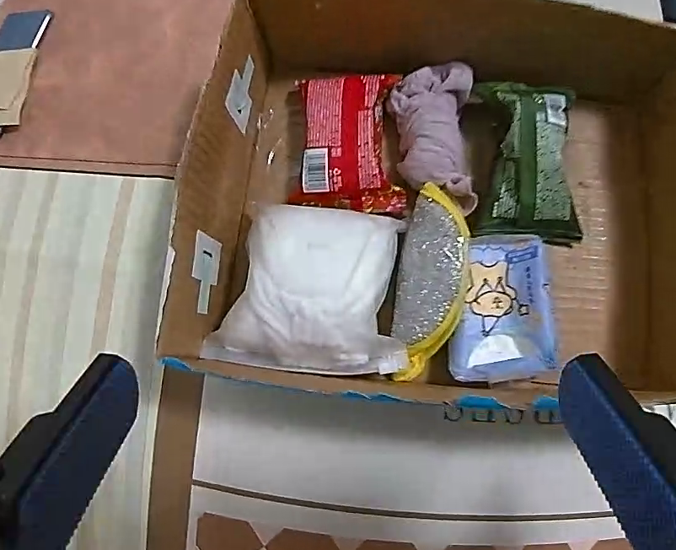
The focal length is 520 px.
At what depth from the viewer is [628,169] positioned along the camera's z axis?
369mm

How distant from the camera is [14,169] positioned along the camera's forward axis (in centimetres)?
41.1

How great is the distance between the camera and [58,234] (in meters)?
0.397

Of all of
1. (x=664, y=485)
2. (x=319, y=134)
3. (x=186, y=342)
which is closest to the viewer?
(x=664, y=485)

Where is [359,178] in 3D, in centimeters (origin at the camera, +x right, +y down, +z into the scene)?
(1.5, -6.5, 34.8)

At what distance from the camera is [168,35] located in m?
0.428

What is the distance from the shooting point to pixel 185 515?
1.151 ft

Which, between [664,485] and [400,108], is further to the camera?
[400,108]

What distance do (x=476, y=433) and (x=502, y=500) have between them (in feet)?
0.188

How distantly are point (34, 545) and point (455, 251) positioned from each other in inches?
11.15

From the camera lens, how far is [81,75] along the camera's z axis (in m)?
0.426

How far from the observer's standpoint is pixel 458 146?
0.348 metres

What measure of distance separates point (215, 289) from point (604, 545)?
13.95 inches

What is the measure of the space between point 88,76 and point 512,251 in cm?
40.5

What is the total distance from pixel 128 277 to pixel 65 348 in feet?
0.271

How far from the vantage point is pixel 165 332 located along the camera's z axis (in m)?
0.272

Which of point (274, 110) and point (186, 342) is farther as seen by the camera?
point (274, 110)

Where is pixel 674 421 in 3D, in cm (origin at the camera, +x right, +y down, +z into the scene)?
(26.7, 12.7, 34.1)

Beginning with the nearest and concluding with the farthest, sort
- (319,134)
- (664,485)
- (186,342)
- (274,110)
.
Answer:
(664,485) → (186,342) → (319,134) → (274,110)

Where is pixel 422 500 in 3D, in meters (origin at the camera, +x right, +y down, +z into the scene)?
(0.059, 0.164, 0.345)

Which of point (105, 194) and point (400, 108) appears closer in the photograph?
point (400, 108)

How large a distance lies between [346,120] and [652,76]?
0.250 m

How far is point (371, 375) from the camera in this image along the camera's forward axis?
1.073 ft
